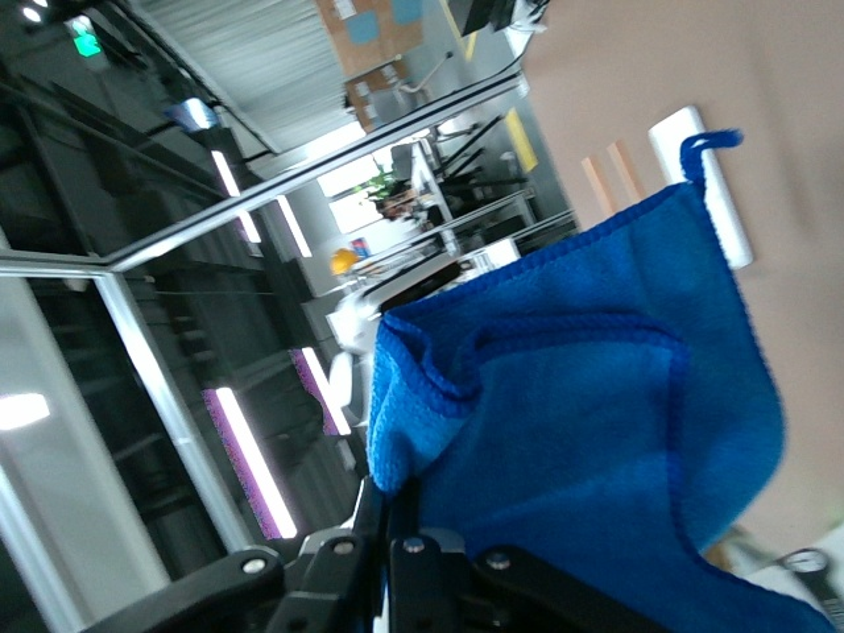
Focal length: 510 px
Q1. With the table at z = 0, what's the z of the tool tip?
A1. The tips are 492 mm up.

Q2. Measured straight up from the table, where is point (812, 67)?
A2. Its height is 0 mm.

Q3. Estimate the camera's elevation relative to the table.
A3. The camera is at 455 mm.

